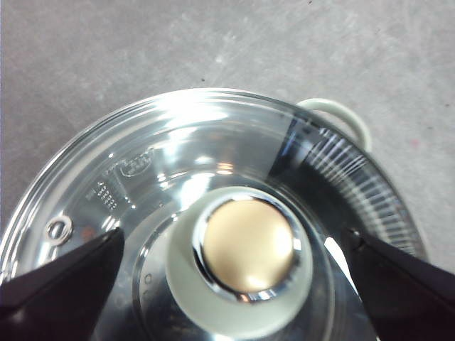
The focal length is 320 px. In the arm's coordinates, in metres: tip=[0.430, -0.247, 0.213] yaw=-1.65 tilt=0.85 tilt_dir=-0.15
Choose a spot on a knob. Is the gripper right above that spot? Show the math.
Knob: at (242, 263)
Where the gripper would land: (232, 238)
Gap right in the picture ~ 0.004 m
Gap up in the picture ~ -0.011 m
Picture right, in the arm's axes = (cos(yaw), sin(yaw)) = (cos(-1.65), sin(-1.65)) = (-0.079, -0.997)
Picture up, in the arm's axes = (-sin(yaw), cos(yaw)) = (0.997, -0.079)
Move = gap right * picture right + gap up * picture up = 0.004 * (-0.079, -0.997) + (-0.011) * (0.997, -0.079) = (-0.011, -0.003) m
New position = tip + move = (0.430, -0.247) + (-0.011, -0.003) = (0.419, -0.250) m
Length of the move = sqrt((-0.011)**2 + (-0.003)**2) = 0.011 m
Lined up (within 0.02 m)? 0.011 < 0.02, so yes
